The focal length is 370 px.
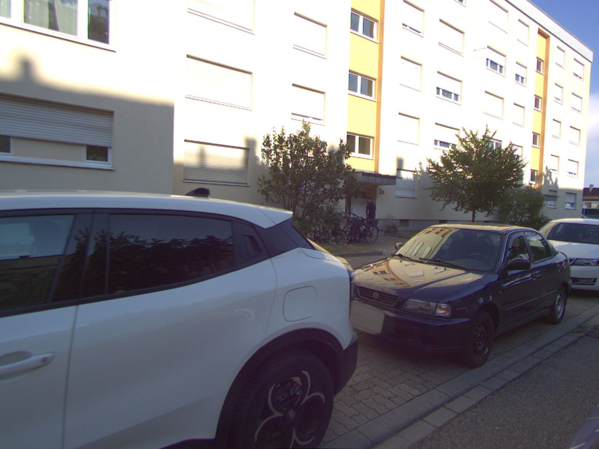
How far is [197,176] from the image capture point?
13123 mm

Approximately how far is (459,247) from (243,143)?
10.0m

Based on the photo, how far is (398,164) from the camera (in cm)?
1864

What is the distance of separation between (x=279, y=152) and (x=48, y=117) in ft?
21.3

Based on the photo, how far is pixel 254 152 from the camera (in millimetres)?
14141

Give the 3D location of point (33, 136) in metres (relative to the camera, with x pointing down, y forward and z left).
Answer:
(-1.90, 8.48, 5.91)

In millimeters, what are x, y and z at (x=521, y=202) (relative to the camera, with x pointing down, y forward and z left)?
(-1296, 22485, -13766)

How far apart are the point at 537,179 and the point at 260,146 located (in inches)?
972

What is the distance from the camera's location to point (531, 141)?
87.1 feet

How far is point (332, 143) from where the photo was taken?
53.2ft

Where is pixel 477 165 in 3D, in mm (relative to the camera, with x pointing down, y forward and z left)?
(-2416, 15462, -7578)

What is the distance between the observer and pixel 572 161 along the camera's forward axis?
102ft

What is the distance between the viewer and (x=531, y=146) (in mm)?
26633

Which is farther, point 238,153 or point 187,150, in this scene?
point 238,153

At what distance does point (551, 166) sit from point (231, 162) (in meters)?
27.0

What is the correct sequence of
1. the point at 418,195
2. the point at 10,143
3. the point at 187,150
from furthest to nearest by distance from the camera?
the point at 418,195
the point at 187,150
the point at 10,143

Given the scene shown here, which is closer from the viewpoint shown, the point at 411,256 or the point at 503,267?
the point at 503,267

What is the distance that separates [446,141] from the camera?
21.2 metres

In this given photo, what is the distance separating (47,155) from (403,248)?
820cm

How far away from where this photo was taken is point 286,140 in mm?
12410

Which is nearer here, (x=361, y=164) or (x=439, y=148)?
(x=361, y=164)

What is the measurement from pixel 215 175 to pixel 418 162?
1127cm

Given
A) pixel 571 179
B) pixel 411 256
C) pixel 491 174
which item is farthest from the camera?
pixel 571 179
